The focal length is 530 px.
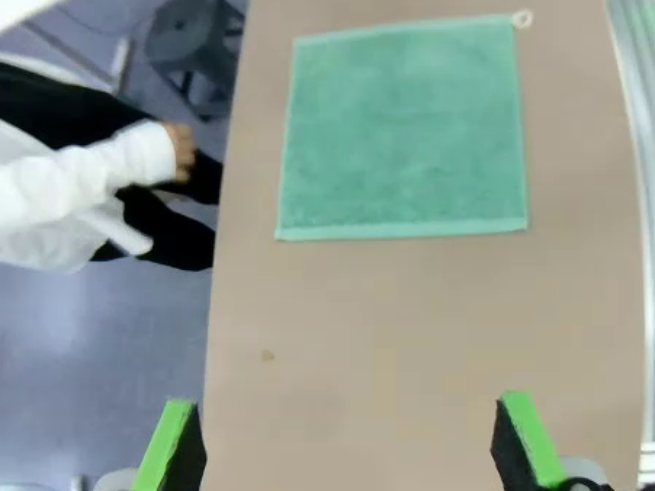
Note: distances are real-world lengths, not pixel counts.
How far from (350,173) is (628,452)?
1.706 ft

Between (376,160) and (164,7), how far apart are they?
4.313 feet

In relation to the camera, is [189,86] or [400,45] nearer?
[400,45]

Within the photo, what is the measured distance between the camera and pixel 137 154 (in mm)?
787

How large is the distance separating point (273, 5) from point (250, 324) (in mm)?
552

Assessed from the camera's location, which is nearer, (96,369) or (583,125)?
(583,125)

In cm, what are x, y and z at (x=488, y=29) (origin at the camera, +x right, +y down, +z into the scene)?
(23.5, -32.1, 71.2)

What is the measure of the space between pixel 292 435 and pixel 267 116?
47.6 cm

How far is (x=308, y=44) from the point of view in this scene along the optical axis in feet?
2.664

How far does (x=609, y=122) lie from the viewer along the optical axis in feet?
2.042

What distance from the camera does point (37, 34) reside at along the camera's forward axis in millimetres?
1778

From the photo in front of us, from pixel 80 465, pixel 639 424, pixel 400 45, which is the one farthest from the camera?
pixel 80 465

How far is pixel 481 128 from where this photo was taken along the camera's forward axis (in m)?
0.682

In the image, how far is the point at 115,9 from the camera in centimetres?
241.4

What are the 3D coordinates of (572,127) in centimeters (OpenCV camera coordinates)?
(32.5, -16.0, 63.9)

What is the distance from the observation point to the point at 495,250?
0.640m

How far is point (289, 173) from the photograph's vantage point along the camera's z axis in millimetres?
766

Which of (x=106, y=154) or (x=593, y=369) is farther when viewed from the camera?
(x=106, y=154)

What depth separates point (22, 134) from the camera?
2.303 ft

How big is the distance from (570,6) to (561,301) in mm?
443

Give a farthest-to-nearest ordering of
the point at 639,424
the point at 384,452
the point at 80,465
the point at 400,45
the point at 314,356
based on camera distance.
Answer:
the point at 80,465 > the point at 400,45 > the point at 314,356 > the point at 384,452 > the point at 639,424

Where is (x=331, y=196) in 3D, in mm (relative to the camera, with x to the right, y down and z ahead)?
(6, -68, 734)

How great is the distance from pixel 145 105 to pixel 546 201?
1.934 meters
